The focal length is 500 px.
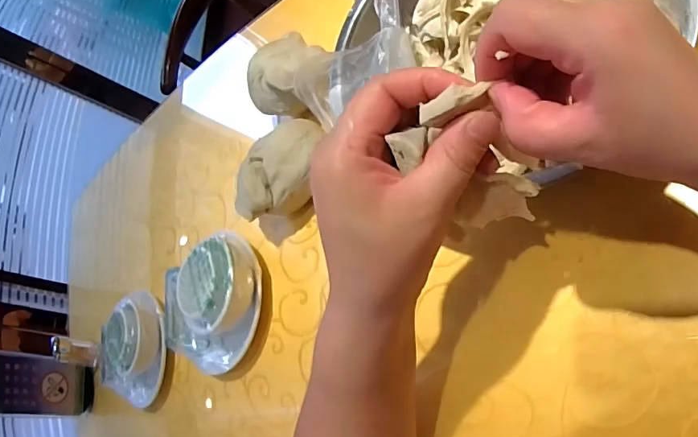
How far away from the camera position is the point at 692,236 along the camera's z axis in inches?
10.47

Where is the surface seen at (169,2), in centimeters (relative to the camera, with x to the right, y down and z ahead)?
(-86.6, -95.4, 197.6)

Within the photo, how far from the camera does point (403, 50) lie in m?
0.38

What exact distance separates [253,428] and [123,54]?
1671 millimetres

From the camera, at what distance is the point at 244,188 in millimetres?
467

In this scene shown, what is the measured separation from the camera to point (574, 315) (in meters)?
0.30

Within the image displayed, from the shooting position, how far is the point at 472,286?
35.8cm

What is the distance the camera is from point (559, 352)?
0.31 meters

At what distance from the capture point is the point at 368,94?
0.696 ft

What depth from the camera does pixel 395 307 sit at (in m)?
0.23

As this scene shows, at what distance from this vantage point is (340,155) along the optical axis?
0.21 metres

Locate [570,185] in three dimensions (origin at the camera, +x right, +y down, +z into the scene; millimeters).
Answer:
(156, -25, 326)

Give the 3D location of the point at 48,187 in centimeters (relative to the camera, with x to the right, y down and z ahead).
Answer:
(-93.8, -11.7, 130.6)
